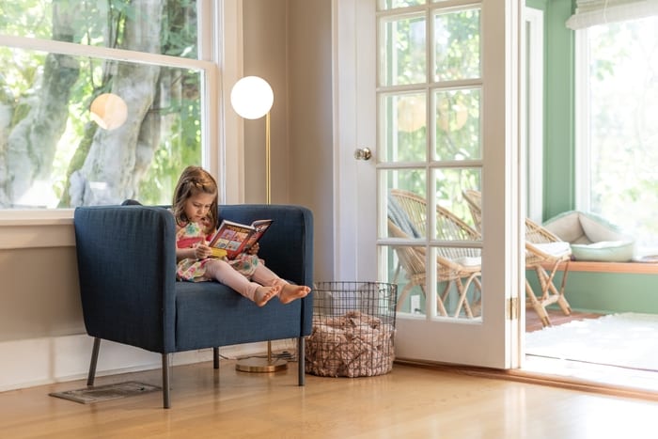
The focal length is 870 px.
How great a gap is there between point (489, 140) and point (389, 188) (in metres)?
0.56

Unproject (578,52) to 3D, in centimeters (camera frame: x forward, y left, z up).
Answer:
(666, -191, 128)

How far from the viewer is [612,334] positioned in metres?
5.02

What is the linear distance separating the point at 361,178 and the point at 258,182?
0.59 m

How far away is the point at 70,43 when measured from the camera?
3.74 metres

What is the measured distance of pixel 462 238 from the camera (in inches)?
152

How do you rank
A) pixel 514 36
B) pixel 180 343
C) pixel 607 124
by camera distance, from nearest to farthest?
1. pixel 180 343
2. pixel 514 36
3. pixel 607 124

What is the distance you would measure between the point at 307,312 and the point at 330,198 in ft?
3.31

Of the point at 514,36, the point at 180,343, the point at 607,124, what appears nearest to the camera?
the point at 180,343

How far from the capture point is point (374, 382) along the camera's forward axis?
363 centimetres

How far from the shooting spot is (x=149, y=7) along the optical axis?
13.3 ft

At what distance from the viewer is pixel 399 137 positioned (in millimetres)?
4059

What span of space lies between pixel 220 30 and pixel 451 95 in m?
1.20

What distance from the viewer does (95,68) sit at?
12.6 feet

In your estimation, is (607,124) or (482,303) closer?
(482,303)

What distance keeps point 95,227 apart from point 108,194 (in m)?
0.45

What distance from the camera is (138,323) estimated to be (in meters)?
3.23

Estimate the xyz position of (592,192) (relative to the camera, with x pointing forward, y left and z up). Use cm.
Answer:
(664, -202, 21)

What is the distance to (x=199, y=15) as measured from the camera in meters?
4.25

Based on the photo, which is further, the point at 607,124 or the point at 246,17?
the point at 607,124

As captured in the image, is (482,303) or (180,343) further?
(482,303)

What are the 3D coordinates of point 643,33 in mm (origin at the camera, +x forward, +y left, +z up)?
(6492, -2349, 1391)

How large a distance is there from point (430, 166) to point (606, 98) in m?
3.24
